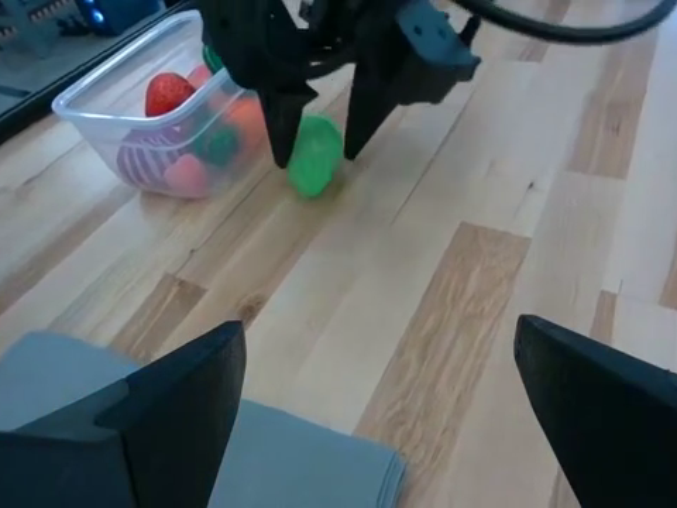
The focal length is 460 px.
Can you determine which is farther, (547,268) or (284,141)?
(284,141)

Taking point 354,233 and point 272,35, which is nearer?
point 272,35

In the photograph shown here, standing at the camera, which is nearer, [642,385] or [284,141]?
[642,385]

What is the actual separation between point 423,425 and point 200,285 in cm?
17.4

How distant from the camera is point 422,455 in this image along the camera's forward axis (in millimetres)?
217

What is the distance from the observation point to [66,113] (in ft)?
1.07

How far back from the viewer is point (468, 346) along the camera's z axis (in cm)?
25.1

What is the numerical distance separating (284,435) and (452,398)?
0.09 m

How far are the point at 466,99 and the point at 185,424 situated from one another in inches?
15.91

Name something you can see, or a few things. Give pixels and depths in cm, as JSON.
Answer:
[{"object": "bright green toy vegetable", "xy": [315, 153], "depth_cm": 33.8}]

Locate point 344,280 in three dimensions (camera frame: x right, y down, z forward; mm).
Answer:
(4, 17, 297)

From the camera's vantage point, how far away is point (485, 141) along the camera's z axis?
369 millimetres

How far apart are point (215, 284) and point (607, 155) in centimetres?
29.8

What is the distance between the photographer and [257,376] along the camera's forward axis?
259 millimetres

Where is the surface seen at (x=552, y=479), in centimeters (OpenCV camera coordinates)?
(9.5, 10.0, 20.2)

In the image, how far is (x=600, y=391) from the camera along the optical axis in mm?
76

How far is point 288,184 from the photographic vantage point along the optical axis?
372 millimetres

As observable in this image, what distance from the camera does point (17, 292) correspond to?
33.7 cm
